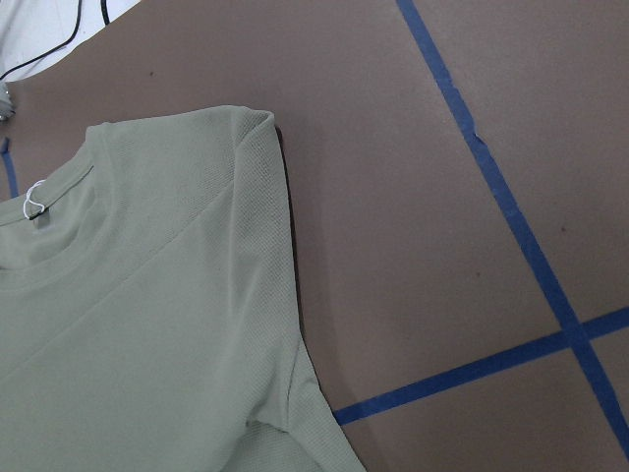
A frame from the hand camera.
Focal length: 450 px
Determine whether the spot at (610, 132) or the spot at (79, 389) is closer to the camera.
the spot at (610, 132)
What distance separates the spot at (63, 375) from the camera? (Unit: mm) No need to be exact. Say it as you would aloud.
three hundred eighty-six millimetres
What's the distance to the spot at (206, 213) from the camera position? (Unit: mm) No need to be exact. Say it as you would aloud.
three hundred fifty-nine millimetres
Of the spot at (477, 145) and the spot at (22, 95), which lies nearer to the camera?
the spot at (477, 145)
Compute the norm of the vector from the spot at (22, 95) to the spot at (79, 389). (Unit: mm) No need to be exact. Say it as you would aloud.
three hundred one millimetres
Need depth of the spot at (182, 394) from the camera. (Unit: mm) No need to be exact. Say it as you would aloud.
three hundred forty millimetres
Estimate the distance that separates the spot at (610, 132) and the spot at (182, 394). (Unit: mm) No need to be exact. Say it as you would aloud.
three hundred thirty-six millimetres
